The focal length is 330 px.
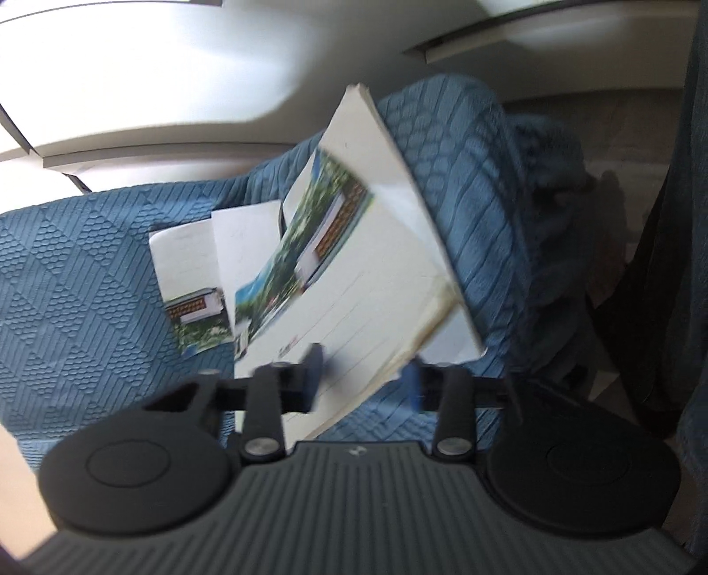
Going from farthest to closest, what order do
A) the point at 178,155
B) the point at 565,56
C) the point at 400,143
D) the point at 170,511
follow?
the point at 178,155 > the point at 565,56 > the point at 400,143 > the point at 170,511

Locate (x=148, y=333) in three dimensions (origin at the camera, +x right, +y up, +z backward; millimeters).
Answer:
(-299, -79, -384)

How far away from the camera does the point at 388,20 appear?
8.04 inches

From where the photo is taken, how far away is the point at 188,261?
40.8cm

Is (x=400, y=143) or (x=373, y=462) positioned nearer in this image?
(x=373, y=462)

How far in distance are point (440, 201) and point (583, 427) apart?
13.2 cm

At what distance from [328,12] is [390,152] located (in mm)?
134

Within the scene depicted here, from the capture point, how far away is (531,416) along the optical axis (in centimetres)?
6.2

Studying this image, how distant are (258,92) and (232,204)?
159mm

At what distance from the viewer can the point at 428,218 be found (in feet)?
0.556

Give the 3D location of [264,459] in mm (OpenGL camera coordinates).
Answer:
(-18, -35, -53)

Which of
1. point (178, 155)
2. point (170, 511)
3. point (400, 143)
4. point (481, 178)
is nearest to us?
point (170, 511)

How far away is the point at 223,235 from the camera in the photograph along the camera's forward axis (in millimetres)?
388

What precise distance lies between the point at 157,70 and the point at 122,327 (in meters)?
0.329

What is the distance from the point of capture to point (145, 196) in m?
0.337

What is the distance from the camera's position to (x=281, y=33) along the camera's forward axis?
20.5 cm

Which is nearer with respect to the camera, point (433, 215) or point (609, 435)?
point (609, 435)

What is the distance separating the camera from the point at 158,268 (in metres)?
0.384

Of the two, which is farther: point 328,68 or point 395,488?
point 328,68

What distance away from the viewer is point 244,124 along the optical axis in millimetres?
388

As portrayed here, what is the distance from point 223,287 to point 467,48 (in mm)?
402

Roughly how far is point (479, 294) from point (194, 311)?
40.9 cm

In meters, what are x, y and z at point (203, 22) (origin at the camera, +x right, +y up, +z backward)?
(-0.116, 0.187, -0.164)
